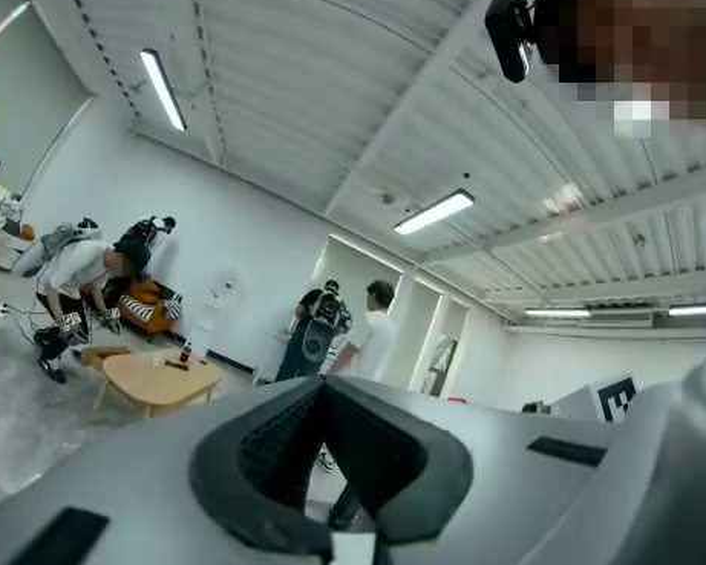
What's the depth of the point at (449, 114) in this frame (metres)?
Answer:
Roughly 1.479 metres from the viewpoint.
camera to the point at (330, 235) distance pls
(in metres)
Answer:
The point at (330, 235) sits about 3.789 metres away.
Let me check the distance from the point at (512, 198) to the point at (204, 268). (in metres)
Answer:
I get 3.990 metres.
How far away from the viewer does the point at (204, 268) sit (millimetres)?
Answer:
Approximately 3002 millimetres.
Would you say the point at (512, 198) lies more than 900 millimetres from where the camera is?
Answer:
yes
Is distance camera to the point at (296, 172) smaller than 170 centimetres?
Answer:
no
